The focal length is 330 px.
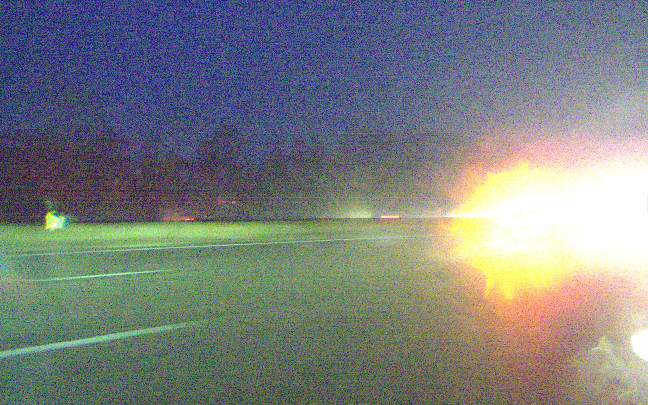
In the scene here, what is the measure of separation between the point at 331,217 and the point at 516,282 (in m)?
9.70

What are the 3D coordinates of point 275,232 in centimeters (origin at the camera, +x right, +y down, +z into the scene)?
(-212, 112, 1399)

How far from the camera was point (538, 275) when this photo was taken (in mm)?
7287

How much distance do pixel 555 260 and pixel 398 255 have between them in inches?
168

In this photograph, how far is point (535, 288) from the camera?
20.0 feet

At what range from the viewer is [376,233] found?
53.4ft

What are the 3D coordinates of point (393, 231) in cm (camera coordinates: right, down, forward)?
(346, 131, 1713)

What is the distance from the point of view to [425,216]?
22.7 meters

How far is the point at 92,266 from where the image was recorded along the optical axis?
24.2ft

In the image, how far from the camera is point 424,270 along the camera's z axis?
7634 millimetres

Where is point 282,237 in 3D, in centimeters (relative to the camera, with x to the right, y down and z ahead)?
(-184, 129, 1383)

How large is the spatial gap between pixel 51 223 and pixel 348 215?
43.9 feet

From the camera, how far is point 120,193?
110ft

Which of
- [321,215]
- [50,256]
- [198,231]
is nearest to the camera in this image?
[50,256]

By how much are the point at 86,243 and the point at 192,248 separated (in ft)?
11.5

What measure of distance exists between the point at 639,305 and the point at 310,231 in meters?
11.1

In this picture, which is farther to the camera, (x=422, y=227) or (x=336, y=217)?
(x=422, y=227)

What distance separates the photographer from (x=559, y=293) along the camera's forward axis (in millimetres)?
5868

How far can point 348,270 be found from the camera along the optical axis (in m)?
7.44

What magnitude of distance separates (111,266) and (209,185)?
32.9 meters

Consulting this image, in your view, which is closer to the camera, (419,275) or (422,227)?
(419,275)

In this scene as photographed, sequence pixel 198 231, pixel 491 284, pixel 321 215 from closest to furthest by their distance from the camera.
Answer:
pixel 491 284 < pixel 198 231 < pixel 321 215

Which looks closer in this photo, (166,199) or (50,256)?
(50,256)
